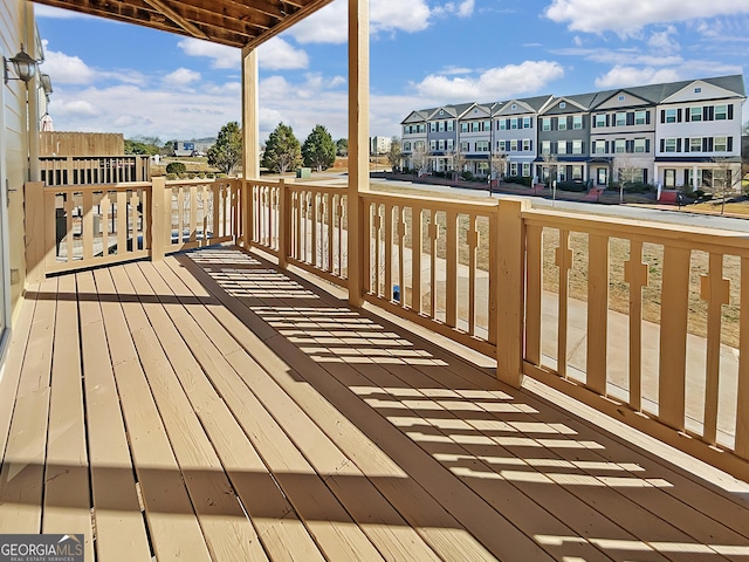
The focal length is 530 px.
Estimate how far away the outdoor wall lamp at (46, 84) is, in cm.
852.7
